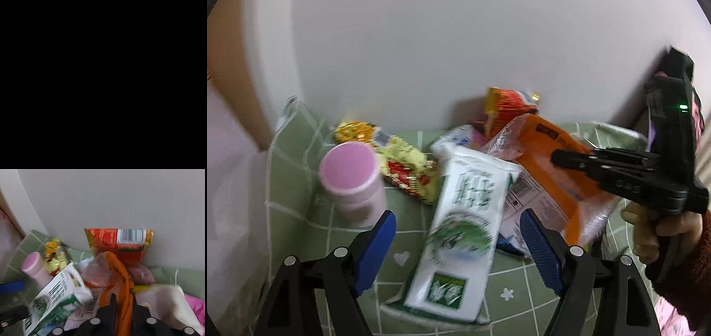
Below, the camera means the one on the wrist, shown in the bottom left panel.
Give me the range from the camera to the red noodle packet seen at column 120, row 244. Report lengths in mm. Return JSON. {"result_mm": 131}
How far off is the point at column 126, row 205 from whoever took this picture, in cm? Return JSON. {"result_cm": 12.5}
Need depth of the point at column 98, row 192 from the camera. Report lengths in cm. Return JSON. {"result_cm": 13.3}
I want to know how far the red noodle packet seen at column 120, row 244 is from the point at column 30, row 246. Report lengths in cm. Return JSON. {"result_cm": 23.6}
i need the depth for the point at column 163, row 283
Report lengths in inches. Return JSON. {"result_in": 5.8}
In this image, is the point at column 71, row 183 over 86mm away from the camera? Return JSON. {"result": true}
